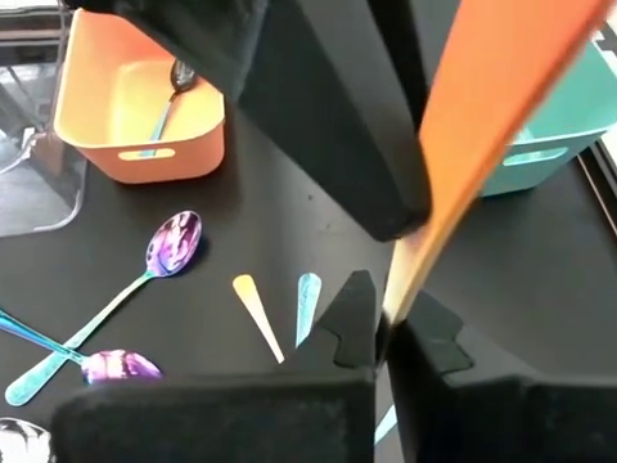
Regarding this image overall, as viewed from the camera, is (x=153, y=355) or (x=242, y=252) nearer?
(x=153, y=355)

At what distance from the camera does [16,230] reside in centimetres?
41.7

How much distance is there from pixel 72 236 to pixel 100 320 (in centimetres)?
9.6

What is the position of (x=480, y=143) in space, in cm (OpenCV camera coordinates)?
(2.1, -1.1, 4.8)

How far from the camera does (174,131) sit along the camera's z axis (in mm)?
470

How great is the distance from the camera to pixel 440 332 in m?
0.071

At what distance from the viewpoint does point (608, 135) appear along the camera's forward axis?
1.546m

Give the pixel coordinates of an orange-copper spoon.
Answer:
(494, 103)

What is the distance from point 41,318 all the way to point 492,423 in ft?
1.377

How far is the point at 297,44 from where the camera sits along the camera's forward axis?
0.055 metres

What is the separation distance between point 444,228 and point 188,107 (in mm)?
477

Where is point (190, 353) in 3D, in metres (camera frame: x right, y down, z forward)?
(-0.099, 0.103, 0.363)

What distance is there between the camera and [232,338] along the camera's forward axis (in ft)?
1.208

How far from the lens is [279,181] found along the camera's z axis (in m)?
0.445

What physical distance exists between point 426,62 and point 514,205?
0.424 m

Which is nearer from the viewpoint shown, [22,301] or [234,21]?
[234,21]

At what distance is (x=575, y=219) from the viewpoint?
0.423 metres

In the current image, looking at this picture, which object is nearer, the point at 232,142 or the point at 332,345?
the point at 332,345
